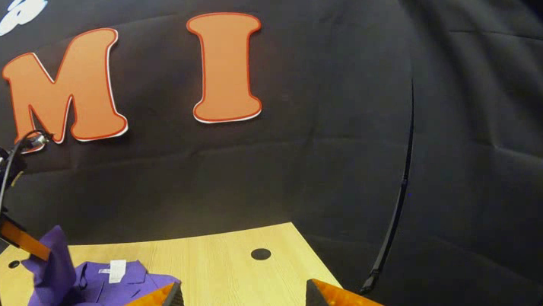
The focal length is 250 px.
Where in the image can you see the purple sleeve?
(55, 274)

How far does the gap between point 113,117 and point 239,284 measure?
20.50 inches

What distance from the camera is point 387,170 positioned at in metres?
0.721

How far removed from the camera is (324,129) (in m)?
0.660

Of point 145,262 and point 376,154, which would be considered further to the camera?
point 376,154

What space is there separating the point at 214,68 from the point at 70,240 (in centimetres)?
74.0

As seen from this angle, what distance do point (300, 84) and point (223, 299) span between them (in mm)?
592

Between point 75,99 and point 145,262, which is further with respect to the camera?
point 145,262

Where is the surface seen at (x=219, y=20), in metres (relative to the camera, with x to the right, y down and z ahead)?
(-0.101, -0.341, 0.467)

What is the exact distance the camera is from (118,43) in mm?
405

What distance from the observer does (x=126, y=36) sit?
0.408 metres

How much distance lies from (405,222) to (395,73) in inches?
22.10

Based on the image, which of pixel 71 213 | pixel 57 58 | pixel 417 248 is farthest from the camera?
pixel 417 248

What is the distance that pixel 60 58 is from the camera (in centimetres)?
35.7

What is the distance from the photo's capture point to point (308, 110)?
628 mm

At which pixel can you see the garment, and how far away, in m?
[89,301], 0.325 m

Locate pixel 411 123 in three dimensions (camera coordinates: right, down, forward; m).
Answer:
(0.451, -0.118, 0.688)

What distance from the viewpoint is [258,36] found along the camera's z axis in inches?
20.13

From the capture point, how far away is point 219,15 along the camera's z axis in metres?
0.462
